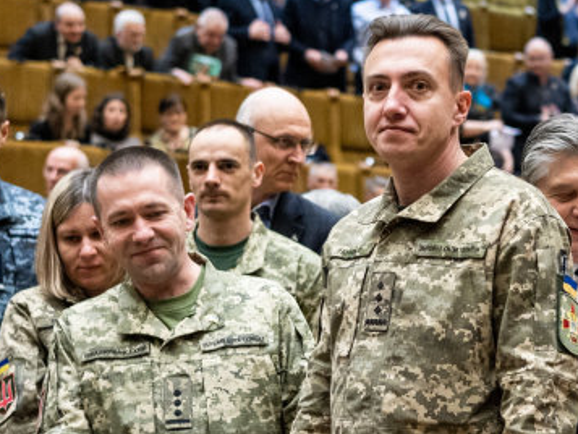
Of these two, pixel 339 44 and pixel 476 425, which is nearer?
pixel 476 425

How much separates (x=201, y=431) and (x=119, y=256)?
1.20 feet

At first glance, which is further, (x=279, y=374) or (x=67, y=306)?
(x=67, y=306)

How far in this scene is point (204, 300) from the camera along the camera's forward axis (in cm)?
277

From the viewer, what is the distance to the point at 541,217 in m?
2.29

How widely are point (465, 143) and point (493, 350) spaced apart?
0.47 metres

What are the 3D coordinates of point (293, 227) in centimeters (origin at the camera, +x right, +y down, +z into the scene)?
(1, 3, 377)

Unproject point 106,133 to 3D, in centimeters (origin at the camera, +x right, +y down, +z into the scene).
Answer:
(-89, -41, 773)

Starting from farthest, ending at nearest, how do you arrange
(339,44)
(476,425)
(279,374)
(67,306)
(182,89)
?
1. (339,44)
2. (182,89)
3. (67,306)
4. (279,374)
5. (476,425)

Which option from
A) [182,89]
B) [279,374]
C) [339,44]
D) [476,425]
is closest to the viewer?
[476,425]

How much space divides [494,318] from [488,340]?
0.12 ft

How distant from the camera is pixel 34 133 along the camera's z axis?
300 inches

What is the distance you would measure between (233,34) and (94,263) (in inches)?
264

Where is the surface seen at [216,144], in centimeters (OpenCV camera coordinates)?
(-15, -15, 334)

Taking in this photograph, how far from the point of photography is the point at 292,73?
10.2 metres

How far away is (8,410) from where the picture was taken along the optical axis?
3.09m

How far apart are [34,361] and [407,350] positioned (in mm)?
1093

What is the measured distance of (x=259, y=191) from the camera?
3.80 metres

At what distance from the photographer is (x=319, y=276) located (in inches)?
128

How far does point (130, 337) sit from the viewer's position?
2735mm

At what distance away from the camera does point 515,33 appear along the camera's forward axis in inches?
515

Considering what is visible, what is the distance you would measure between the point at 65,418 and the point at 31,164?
14.9 feet

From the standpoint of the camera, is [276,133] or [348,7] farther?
[348,7]
